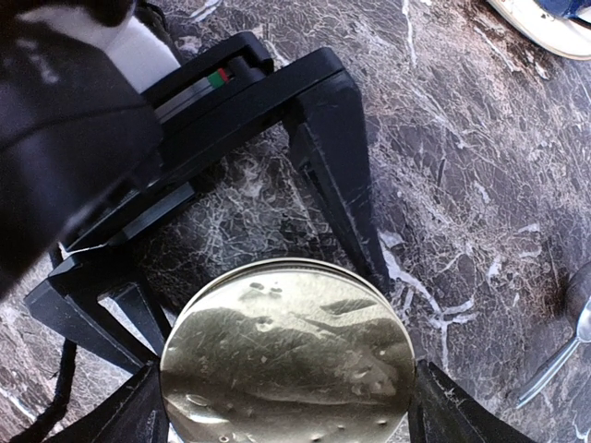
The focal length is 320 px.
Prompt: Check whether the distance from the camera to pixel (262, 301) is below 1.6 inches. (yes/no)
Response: no

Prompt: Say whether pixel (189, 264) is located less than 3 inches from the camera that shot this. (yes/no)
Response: no

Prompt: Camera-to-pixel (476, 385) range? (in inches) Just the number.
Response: 6.3

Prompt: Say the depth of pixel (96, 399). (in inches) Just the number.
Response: 5.7

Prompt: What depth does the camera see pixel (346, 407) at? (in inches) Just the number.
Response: 3.4

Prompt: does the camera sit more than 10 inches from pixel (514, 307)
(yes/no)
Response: no

